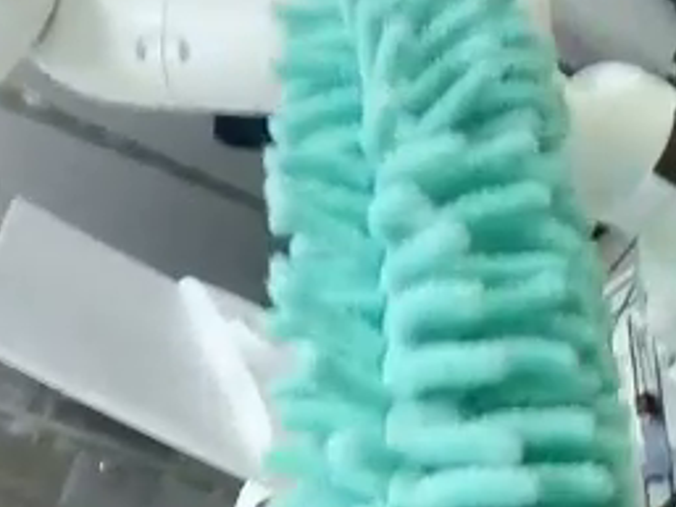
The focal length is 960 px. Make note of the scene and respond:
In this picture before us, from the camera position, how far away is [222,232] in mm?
3369

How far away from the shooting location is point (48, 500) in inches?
107.68

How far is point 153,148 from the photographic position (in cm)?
331.2

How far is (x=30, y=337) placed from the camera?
0.618m

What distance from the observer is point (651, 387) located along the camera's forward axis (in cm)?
72.3
